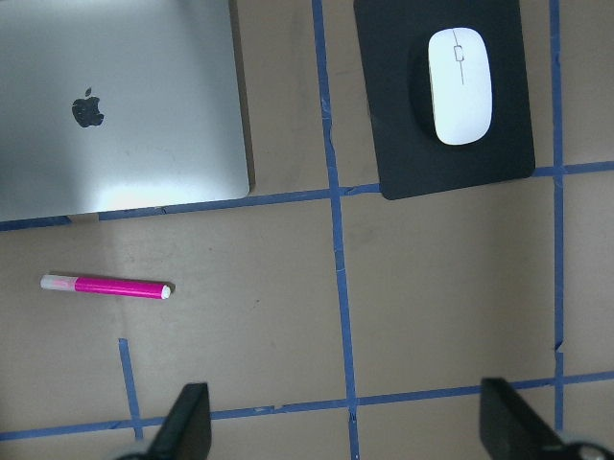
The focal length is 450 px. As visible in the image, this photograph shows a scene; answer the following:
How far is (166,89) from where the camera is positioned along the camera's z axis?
449mm

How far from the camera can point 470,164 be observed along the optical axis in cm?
47.0

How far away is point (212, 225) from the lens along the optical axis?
47.5 cm

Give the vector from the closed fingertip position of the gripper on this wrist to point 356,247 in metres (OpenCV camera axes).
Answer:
(0.039, -0.038, 0.322)

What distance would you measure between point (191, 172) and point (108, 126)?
9.4 cm

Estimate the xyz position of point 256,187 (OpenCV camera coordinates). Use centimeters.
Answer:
(-5.5, -4.5, 47.0)

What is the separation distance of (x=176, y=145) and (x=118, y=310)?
192mm

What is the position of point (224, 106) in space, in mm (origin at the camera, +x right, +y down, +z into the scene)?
(-85, -125, 451)

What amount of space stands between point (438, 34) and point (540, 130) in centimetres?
14.8

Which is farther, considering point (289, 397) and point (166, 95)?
point (289, 397)

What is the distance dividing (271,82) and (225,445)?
40.7 cm

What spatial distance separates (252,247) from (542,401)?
377 millimetres

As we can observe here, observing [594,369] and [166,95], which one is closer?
[166,95]

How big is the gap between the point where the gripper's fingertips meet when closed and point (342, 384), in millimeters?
366

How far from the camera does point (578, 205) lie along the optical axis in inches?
18.89

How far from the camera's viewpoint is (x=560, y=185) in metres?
0.476

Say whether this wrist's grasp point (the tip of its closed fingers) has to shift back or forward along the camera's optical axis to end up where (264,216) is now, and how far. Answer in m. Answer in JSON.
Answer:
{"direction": "forward", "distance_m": 0.315}

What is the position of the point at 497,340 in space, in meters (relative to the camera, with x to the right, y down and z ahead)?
(0.212, 0.125, 0.501)

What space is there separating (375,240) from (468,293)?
0.395 ft

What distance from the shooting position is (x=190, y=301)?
0.488m

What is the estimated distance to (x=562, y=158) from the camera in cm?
47.2

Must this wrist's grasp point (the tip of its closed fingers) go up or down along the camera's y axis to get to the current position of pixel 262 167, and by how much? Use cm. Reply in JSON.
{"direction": "up", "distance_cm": 12.3}

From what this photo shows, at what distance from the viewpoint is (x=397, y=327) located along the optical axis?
0.497 metres

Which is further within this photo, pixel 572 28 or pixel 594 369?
pixel 594 369

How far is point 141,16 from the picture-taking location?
0.438 metres
